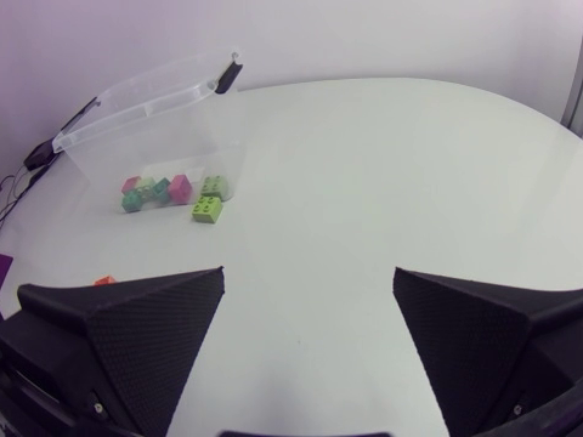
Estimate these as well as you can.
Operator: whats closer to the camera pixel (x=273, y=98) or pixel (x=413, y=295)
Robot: pixel (x=413, y=295)
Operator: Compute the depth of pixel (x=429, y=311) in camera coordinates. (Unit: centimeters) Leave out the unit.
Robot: 7.5
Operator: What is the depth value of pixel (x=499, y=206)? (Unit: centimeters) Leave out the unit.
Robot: 28.9
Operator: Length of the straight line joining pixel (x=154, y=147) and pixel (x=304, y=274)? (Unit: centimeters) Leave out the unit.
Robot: 23.6
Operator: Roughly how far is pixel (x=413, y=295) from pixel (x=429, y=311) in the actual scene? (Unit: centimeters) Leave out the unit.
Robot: 1.1
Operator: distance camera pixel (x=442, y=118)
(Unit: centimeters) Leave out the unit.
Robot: 44.0
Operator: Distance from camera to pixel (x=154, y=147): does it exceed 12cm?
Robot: Yep.
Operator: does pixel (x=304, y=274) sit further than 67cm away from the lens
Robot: Nope.
